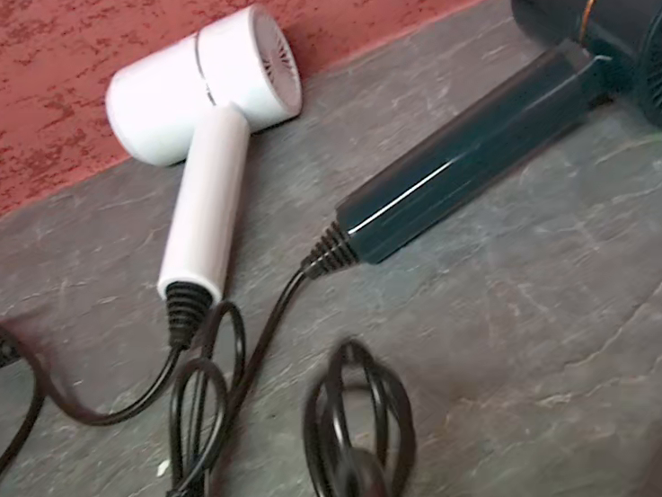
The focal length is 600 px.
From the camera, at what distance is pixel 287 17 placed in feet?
1.531

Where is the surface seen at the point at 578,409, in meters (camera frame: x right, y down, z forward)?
(0.090, 0.055, 0.208)

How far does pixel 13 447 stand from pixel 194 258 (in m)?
0.137

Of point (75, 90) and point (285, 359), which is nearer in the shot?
point (285, 359)

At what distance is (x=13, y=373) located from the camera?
38.4cm

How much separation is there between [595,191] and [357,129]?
0.538 feet

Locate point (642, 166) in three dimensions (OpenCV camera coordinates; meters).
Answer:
(0.141, -0.033, 0.269)

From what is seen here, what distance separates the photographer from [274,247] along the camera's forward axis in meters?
0.351

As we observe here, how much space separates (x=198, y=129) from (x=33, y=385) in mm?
170

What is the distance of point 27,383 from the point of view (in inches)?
14.59

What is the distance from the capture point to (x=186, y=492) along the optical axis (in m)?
0.231

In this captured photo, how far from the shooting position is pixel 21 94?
50.9 cm

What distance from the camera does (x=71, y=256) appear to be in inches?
17.59

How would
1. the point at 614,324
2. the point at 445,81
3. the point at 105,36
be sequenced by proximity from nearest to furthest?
the point at 614,324
the point at 445,81
the point at 105,36

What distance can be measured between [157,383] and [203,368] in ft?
0.236

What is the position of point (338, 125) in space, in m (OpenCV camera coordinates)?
(0.007, -0.071, 0.405)

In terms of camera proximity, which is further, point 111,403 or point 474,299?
point 111,403

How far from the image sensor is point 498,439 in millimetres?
214

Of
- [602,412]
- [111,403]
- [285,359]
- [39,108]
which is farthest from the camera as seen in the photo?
[39,108]

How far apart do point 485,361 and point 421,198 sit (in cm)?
8.0

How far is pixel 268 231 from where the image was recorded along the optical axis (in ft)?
1.192

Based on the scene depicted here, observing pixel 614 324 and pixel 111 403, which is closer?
pixel 614 324
